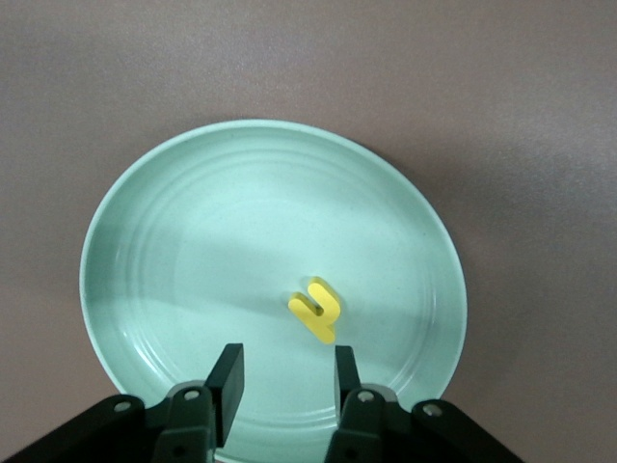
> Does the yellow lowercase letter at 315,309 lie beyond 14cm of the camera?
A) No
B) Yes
B
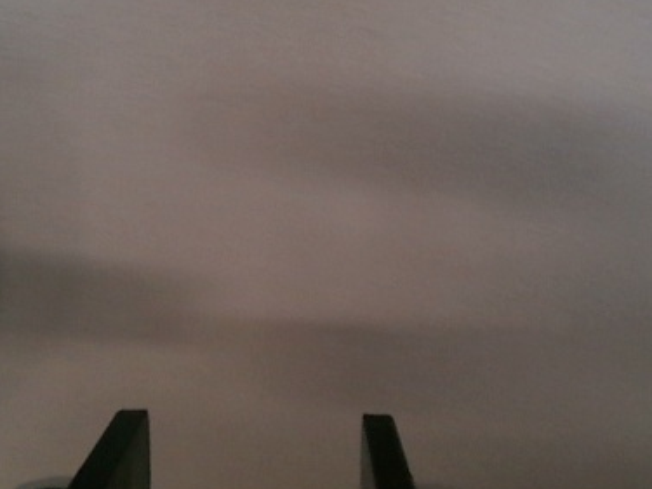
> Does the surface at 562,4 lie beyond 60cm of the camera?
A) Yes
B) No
B
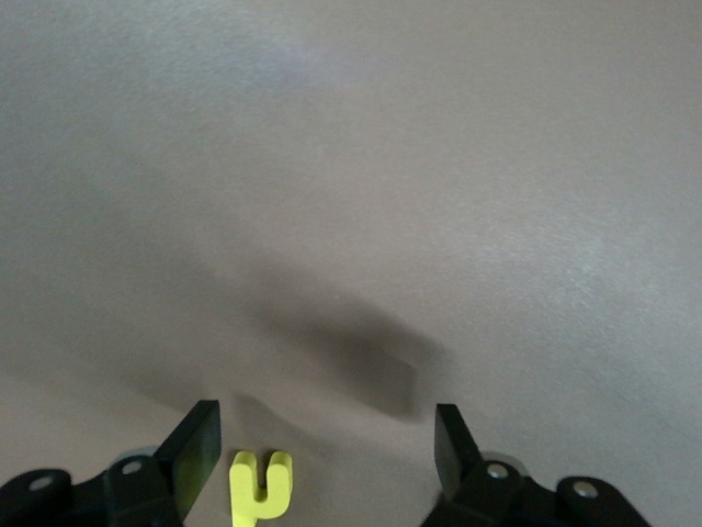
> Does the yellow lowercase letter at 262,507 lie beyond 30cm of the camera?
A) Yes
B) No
B
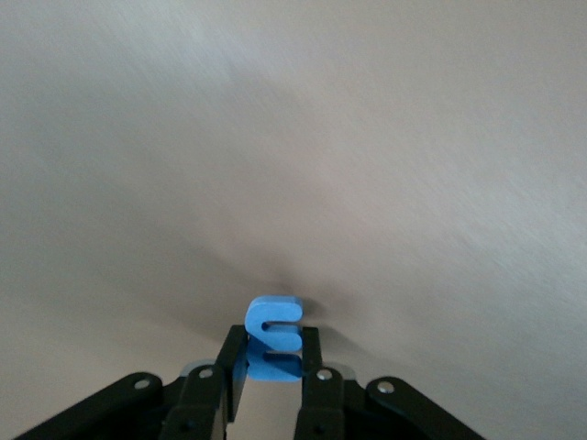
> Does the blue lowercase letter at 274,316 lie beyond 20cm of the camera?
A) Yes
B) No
B
